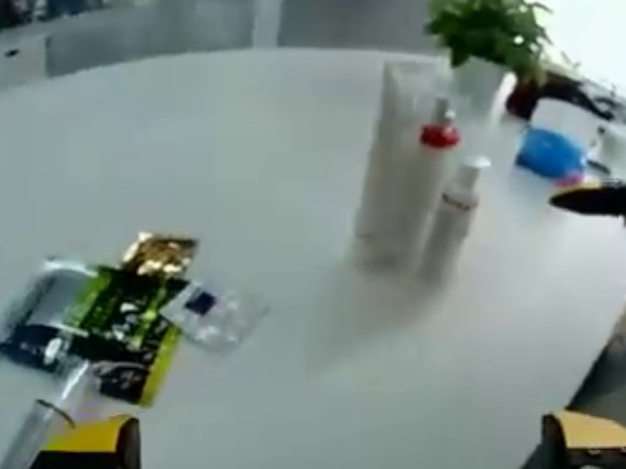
> Which is further off, the point at column 572, row 167 or the tall white tube at column 394, row 156?
[A] the point at column 572, row 167
[B] the tall white tube at column 394, row 156
A
> Which is further off, the round white table at column 252, row 203 or the potted plant at column 491, row 25?
[A] the potted plant
[B] the round white table
A
> Which is further off, the small tube at column 45, row 419 or the red collar at column 439, row 137?
[A] the small tube
[B] the red collar
B
> Which is further off, the small white bottle at column 454, row 212 or the point at column 53, row 6?
[A] the point at column 53, row 6
[B] the small white bottle at column 454, row 212
A
